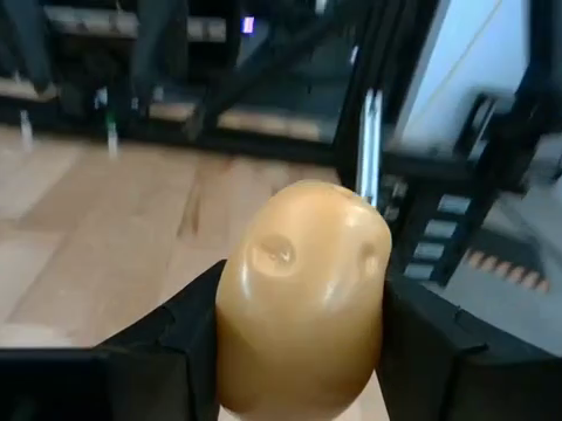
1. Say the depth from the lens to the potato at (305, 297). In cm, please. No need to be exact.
8 centimetres
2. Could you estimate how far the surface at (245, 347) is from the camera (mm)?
76 millimetres
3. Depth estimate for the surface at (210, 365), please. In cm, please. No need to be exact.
8 centimetres
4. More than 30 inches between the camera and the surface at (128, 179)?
no
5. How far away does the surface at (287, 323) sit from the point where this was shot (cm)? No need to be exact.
8 centimetres
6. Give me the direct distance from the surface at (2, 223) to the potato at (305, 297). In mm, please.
348 millimetres
